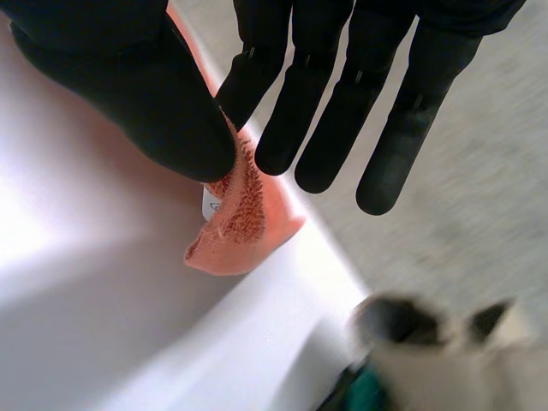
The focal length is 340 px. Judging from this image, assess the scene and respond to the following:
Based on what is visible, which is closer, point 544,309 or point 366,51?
point 366,51

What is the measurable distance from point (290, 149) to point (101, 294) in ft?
0.61

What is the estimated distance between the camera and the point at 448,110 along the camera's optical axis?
47.4 cm

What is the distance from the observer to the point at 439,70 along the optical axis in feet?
0.35

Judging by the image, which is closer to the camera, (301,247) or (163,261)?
(163,261)

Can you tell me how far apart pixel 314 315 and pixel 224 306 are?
0.17 m

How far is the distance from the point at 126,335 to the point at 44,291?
6.0cm

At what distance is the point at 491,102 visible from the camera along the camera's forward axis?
17.81 inches

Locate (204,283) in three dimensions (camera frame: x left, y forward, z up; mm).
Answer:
(62, 316, -76)

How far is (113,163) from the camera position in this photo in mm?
309

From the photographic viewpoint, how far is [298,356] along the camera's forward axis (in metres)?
0.36

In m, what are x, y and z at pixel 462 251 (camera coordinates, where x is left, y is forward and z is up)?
(-0.283, 0.495, -0.072)

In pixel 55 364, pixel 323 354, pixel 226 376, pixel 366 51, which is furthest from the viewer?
pixel 323 354

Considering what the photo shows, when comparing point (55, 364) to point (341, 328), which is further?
point (341, 328)

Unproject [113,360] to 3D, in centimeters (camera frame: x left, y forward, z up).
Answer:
(10.3, 21.8, -10.3)

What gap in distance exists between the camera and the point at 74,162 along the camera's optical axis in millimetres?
281

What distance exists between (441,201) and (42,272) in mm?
492

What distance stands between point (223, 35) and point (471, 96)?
41.9 cm

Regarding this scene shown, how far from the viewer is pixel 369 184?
0.12 m

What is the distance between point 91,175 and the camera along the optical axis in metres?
0.28

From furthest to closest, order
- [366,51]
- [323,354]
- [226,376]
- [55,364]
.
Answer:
[323,354] > [226,376] > [55,364] > [366,51]

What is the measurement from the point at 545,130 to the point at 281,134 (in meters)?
0.47

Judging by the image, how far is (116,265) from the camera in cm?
25.8
